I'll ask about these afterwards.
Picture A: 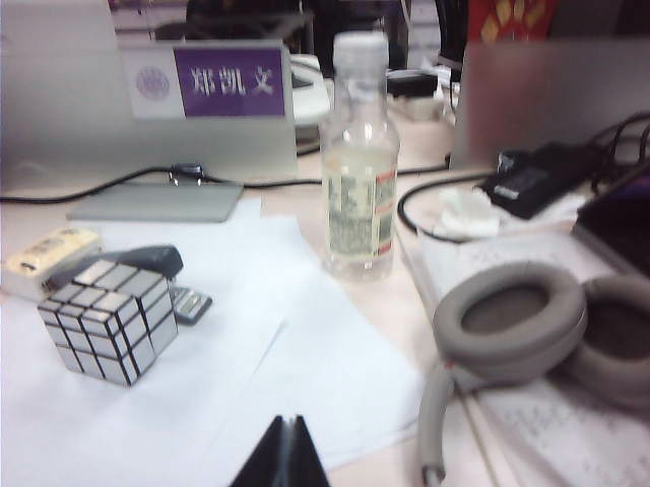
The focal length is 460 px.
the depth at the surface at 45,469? Maybe 26.5 cm.
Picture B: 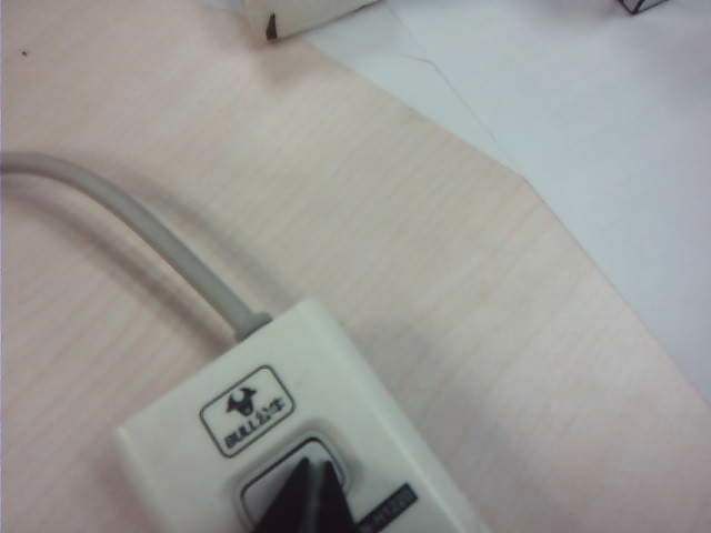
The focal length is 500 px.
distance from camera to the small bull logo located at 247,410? The depth is 11.0 cm.
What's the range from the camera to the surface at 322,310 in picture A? The camera is 38.1 cm from the surface at 322,310 in picture A.
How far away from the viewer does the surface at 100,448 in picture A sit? Looks like 27.6 cm.
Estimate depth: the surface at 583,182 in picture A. It's about 58.0 cm away.
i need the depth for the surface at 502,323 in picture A The depth is 31.4 cm.
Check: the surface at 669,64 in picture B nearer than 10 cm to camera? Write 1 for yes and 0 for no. 0
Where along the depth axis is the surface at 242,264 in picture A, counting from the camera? Somewhere near 44.3 cm.
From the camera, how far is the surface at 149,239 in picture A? Around 48.4 cm.
